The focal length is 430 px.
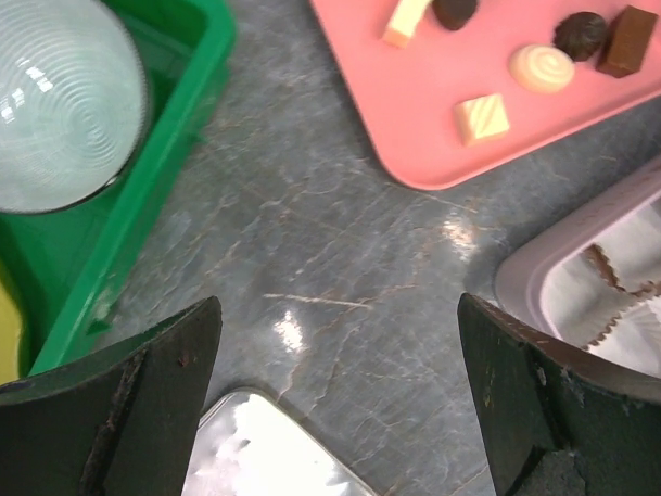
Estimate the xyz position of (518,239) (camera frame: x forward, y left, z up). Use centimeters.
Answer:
(26.6, -11.9, 0.6)

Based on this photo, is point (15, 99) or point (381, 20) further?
point (381, 20)

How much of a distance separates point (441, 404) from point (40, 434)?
0.807 ft

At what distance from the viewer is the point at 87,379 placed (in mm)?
80

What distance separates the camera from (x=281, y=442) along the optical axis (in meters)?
0.27

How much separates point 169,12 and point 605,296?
0.30 metres

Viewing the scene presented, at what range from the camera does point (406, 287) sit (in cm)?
26.6

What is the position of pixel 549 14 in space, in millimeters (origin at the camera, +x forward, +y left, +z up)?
(261, -137, 146)

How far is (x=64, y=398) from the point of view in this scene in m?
0.07

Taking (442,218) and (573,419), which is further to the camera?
(442,218)

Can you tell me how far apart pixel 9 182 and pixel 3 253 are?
0.07 meters

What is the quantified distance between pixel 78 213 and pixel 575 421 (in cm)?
27.8

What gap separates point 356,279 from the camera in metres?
0.27

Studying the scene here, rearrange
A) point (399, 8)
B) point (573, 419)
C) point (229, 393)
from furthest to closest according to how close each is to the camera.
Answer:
point (229, 393) → point (399, 8) → point (573, 419)

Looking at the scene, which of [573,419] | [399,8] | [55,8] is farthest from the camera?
[399,8]

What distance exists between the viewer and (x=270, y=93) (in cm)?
26.3

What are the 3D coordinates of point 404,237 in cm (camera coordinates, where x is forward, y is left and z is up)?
(26.6, -4.6, 0.7)

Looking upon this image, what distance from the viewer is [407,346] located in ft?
0.88

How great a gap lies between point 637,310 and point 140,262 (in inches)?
11.92

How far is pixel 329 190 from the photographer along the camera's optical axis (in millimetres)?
265

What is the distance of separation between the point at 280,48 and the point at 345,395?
22.0 cm

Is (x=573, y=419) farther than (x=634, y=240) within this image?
No

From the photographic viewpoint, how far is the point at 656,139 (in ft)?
0.87
